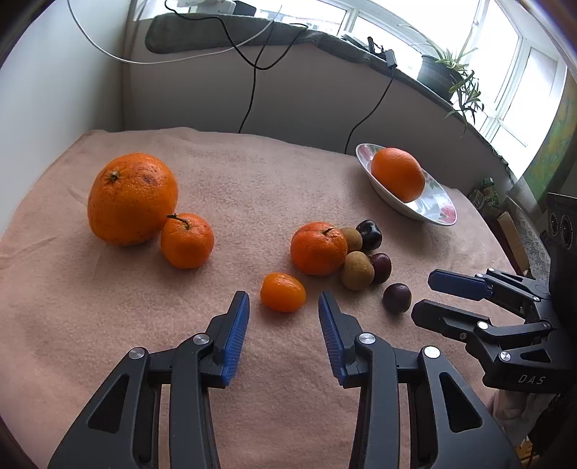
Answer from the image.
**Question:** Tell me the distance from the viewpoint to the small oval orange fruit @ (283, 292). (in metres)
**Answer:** 0.129 metres

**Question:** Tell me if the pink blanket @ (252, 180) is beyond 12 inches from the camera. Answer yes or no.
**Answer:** No

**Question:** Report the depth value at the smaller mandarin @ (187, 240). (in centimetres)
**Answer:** 12.6 centimetres

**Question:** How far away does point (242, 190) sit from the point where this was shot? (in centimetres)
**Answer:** 20.3 centimetres

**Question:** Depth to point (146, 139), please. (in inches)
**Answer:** 8.8 inches

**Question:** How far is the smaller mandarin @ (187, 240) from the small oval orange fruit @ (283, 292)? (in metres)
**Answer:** 0.066 metres

